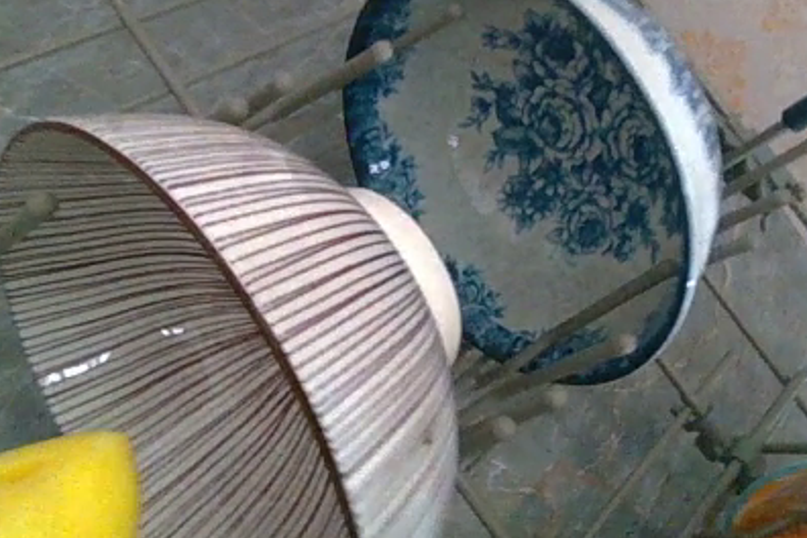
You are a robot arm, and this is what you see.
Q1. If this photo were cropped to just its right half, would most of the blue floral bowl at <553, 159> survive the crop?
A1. Yes

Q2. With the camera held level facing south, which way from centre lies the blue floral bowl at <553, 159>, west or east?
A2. West

